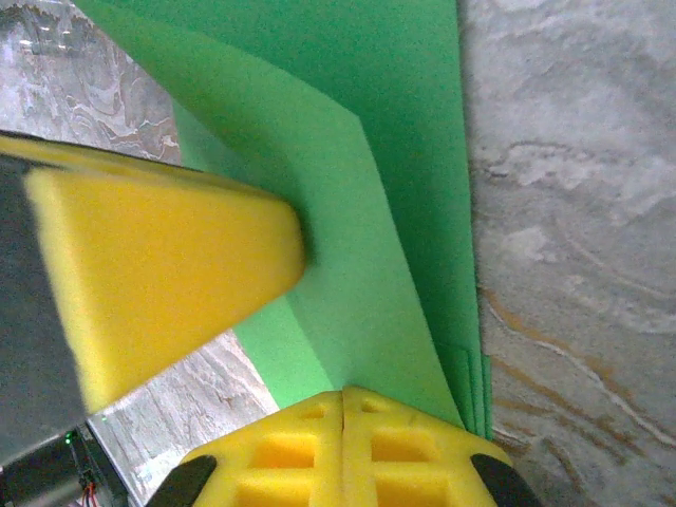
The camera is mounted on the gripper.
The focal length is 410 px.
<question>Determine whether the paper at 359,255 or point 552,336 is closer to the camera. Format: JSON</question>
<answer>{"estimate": "point 552,336"}</answer>
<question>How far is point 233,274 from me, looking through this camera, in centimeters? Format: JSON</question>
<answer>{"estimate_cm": 6.6}</answer>
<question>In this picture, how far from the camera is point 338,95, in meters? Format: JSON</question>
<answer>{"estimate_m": 0.076}</answer>
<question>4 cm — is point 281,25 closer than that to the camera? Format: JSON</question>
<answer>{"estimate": false}</answer>
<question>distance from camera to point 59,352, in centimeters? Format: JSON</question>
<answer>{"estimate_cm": 5.6}</answer>
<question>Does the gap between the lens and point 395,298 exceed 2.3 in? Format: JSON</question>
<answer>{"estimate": true}</answer>
